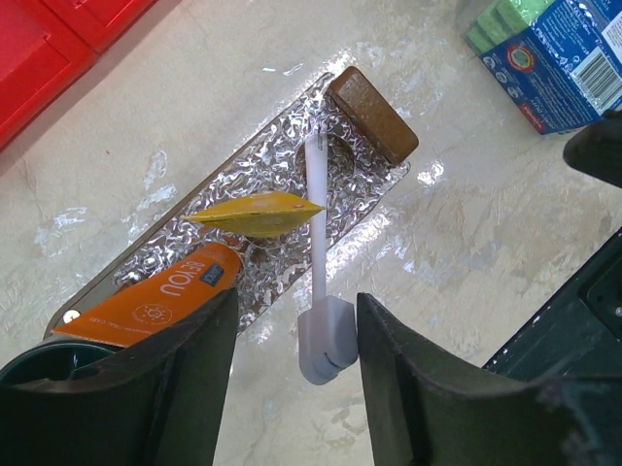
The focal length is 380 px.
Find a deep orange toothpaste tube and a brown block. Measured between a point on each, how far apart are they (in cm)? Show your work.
Deep orange toothpaste tube: at (166, 296), depth ~ 15.2 cm
Brown block: at (371, 114), depth ~ 20.9 cm
Gap in the image plane ~ 12.9 cm
Depth gap = 20.9 - 15.2 = 5.7 cm
Total distance = sqrt(gap in the image plane**2 + depth gap**2) = sqrt(12.9**2 + 5.7**2) = 14.1 cm
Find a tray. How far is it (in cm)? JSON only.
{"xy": [234, 175], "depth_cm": 21.3}
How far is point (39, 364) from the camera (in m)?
0.20
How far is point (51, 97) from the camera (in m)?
0.26
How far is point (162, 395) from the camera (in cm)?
7.1
